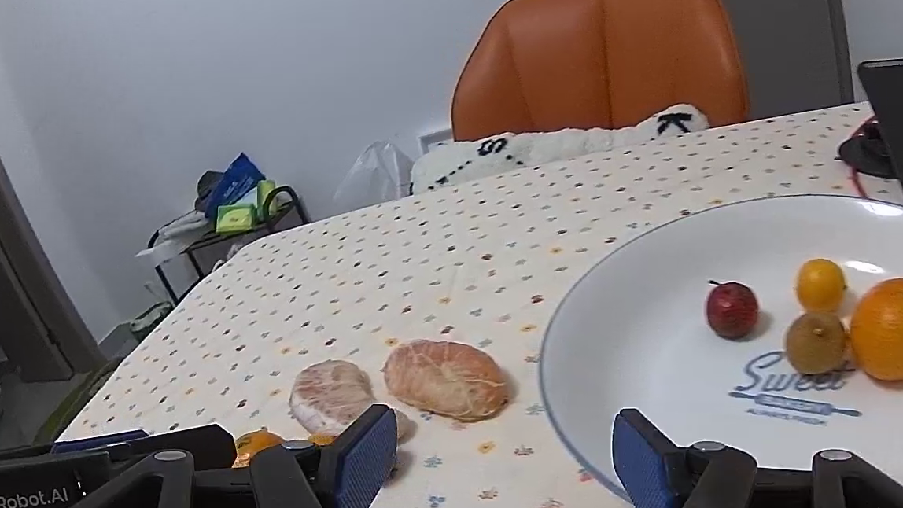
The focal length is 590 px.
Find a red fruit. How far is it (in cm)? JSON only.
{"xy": [731, 309], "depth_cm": 24.5}
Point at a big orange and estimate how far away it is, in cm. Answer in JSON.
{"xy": [897, 329], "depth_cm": 18.1}
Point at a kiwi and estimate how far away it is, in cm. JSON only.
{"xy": [815, 342], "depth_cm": 20.5}
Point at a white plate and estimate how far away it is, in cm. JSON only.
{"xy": [650, 364], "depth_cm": 25.3}
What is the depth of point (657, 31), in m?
0.734
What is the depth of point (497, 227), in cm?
45.8
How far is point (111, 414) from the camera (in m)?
0.372
